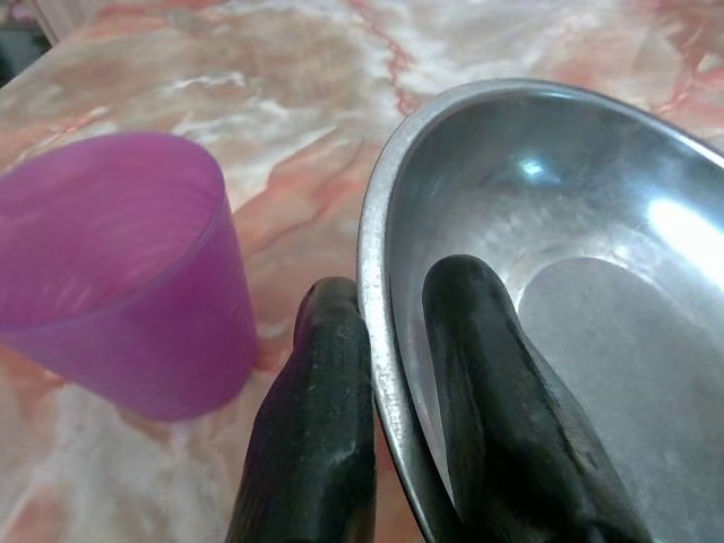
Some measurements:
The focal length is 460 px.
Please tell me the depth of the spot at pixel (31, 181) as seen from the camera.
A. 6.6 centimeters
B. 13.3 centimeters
B
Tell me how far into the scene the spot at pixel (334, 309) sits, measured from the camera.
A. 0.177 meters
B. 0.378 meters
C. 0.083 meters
C
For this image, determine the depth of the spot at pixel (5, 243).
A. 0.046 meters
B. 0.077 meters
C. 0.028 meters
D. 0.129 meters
D
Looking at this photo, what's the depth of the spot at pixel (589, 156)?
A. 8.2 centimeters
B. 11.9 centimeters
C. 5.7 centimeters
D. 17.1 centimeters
D
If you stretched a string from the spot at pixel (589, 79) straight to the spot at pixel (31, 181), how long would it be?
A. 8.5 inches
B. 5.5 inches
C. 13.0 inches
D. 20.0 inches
C
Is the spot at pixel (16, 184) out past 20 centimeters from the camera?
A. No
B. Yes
A
